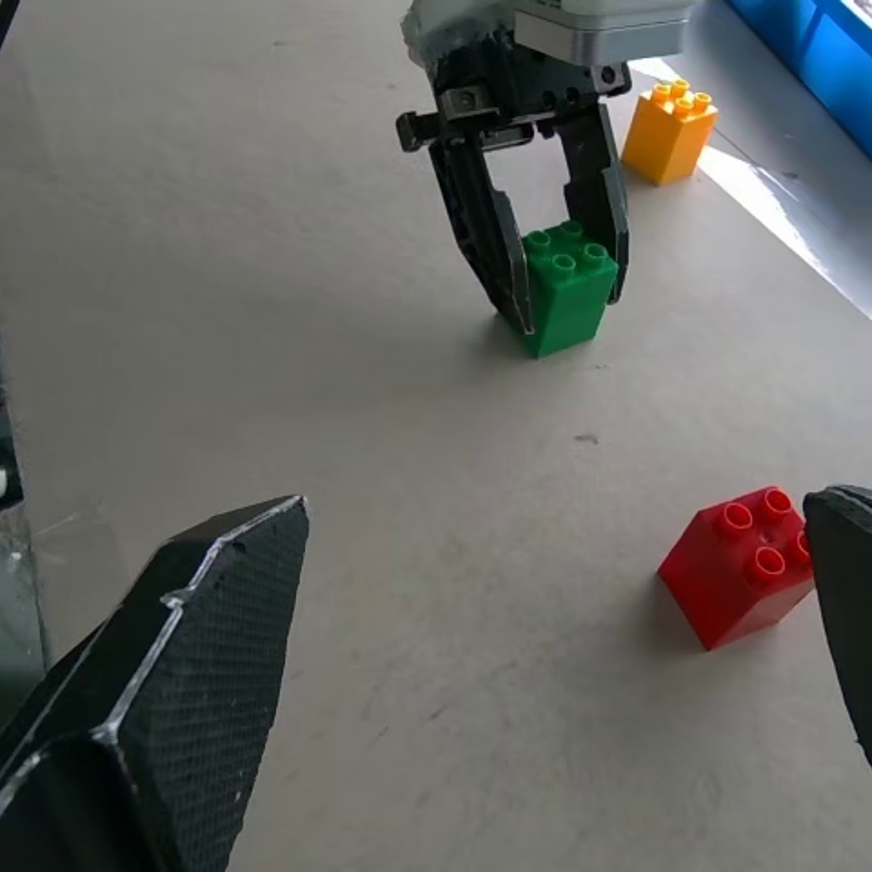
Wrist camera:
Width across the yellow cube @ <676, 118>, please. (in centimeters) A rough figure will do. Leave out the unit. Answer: 4
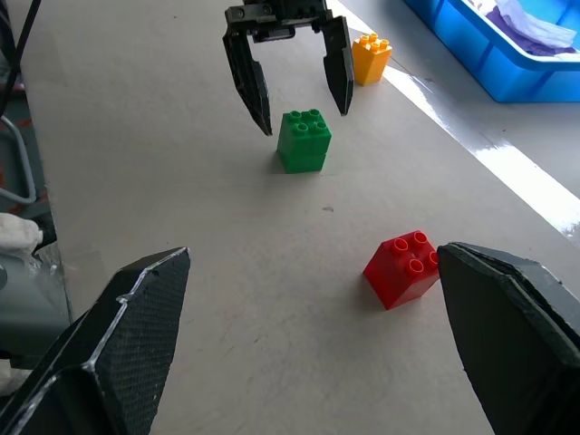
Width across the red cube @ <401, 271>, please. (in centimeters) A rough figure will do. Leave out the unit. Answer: 5
